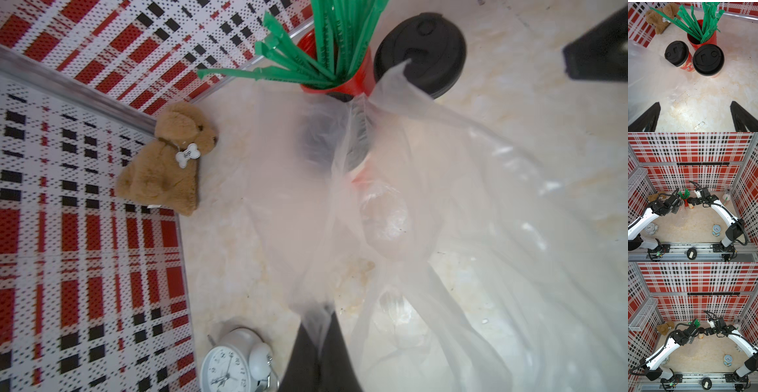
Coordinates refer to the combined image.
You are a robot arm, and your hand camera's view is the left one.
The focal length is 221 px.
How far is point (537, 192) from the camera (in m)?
0.31
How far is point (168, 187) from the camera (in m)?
0.46
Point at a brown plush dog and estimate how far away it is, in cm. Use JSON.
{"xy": [163, 163], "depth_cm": 44.4}
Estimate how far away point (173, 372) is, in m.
0.46
